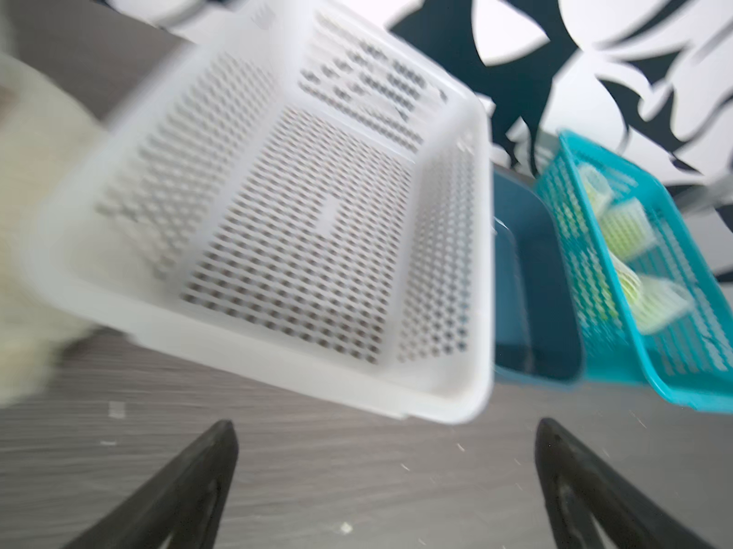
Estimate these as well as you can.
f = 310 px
Please report the distance between the lens and the spot at (247, 284). A rough figure will do. Tell me briefly.
Answer: The depth of the spot at (247, 284) is 273 mm.
distance from the spot at (353, 56) to the spot at (247, 284)? A rough figure will do. Answer in a sentence.
Answer: The estimated distance from the spot at (247, 284) to the spot at (353, 56) is 264 mm.
Compute the norm of the vector from the spot at (55, 26) to the spot at (290, 132). A rough figure will do. Answer in a sentence.
Answer: The 3D distance between the spot at (55, 26) and the spot at (290, 132) comes to 237 mm.
Estimate the real-world distance between the spot at (692, 51) and the spot at (290, 85). A rough figure will do. Answer in a sentence.
Answer: distance from the spot at (692, 51) to the spot at (290, 85) is roughly 551 mm
By what amount is the spot at (290, 85) deeper than the spot at (286, 479)? A rough figure will do. Answer in a sentence.
Answer: Relative to the camera, the spot at (290, 85) is deeper than the spot at (286, 479) by 124 mm.
